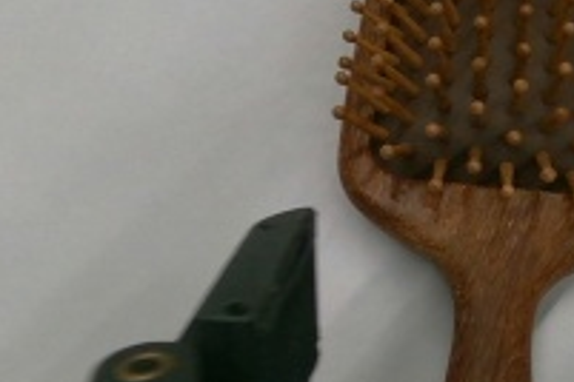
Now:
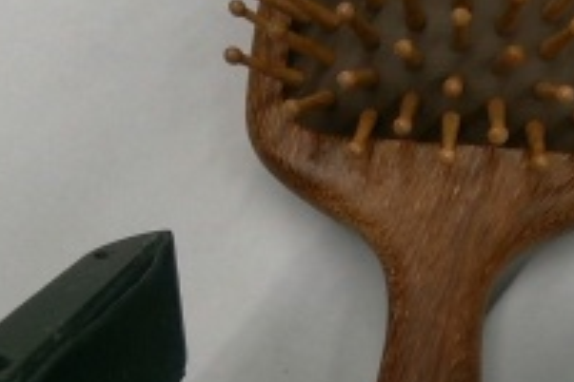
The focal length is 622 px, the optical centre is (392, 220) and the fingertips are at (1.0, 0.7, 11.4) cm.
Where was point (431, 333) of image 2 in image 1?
[492, 336]
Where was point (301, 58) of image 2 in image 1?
[386, 118]
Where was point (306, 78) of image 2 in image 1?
[391, 133]
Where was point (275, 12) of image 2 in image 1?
[364, 83]
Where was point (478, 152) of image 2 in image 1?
[527, 194]
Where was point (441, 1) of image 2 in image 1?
[500, 77]
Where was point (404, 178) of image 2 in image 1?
[467, 213]
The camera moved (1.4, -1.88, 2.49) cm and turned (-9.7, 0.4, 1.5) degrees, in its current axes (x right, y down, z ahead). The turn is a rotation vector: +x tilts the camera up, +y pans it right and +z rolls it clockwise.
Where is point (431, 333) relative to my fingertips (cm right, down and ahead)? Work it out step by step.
Match in image 1: (492, 336)
Lens distortion: small
Corrected for the turn = (492, 336) rotated by (9.7, -0.4, -1.5) degrees = (488, 227)
Disparity in y = 227 - 333 = -106 px
Pixels from centre = 227 - 220 = 7 px
Depth = (focal length * move down - pixels from centre * move ahead) / disparity = (622 * (-1.88) - 7 * 2.49) / (-106) = (-1169.36 - 17.43) / (-106) = -1186.79 / (-106) = 11.2 cm
Right of the camera = (x - centre x) * depth / focal length = (431 - 392) * 11.2 / 622 = 0.7 cm
Down from the camera = (y - centre y) * depth / focal length = (333 - 220) * 11.2 / 622 = 2.0 cm
Offset = (right, down, depth) - fingertips = (0.7, 2.0, 11.2) - (1.0, 0.7, 11.4) = (-0.3, 1.3, -0.2) cm
Between the fingers? maybe
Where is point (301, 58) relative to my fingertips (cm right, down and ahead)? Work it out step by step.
Match in image 1: (386, 118)
Lens distortion: small
Corrected for the turn = (386, 118) rotated by (9.7, -0.4, -1.5) degrees = (377, 6)
Disparity in x = 377 - 301 = 76 px
Pixels from centre = 377 - 392 = -15 px
Depth = (focal length * move right - pixels from centre * move ahead) / disparity = (622 * 1.4 - (-15) * 2.49) / 76 = (870.8 - (-37.35)) / 76 = 908.15 / 76 = 11.9 cm
Right of the camera = (x - centre x) * depth / focal length = (301 - 392) * 11.9 / 622 = -1.7 cm
Down from the camera = (y - centre y) * depth / focal length = (58 - 220) * 11.9 / 622 = -3.1 cm
Offset = (right, down, depth) - fingertips = (-1.7, -3.1, 11.9) - (1.0, 0.7, 11.4) = (-2.7, -3.8, 0.5) cm
Between the fingers? no
